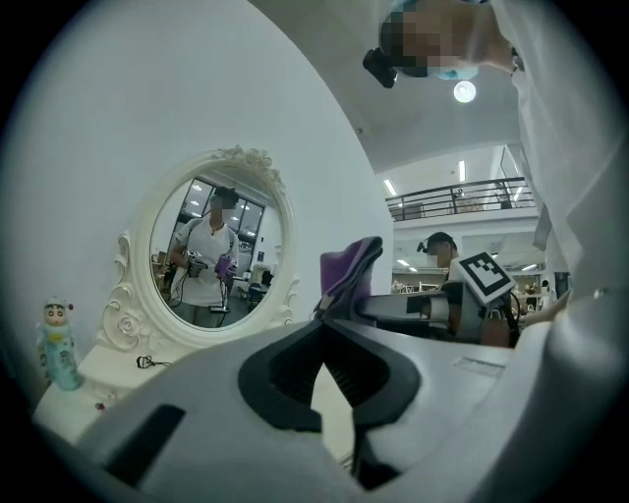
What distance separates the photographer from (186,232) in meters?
0.38

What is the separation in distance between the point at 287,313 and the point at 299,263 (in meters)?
0.22

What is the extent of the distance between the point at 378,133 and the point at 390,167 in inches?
43.24

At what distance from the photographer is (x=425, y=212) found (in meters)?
3.29

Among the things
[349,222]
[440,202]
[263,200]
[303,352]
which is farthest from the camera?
[440,202]

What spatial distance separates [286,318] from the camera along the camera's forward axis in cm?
57.2

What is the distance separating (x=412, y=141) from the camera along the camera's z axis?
10.676 feet

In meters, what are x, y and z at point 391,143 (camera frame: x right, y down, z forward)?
(2.199, -3.143, 3.577)

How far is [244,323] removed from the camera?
1.548 ft

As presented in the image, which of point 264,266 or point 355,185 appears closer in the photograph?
point 264,266

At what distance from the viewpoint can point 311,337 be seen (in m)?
0.09

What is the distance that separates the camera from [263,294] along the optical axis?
0.56 metres

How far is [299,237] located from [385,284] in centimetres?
126.8

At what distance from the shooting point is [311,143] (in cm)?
72.3

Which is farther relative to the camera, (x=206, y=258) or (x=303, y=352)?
(x=206, y=258)

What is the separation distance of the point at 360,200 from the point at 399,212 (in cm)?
328.2

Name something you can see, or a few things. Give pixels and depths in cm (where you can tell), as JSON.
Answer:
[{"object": "small figurine bottle", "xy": [57, 347]}, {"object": "mirror", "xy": [218, 258]}, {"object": "purple cloth", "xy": [349, 271], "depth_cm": 17.2}]

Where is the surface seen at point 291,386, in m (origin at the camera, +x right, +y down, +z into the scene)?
(-0.015, 0.078, 0.066)
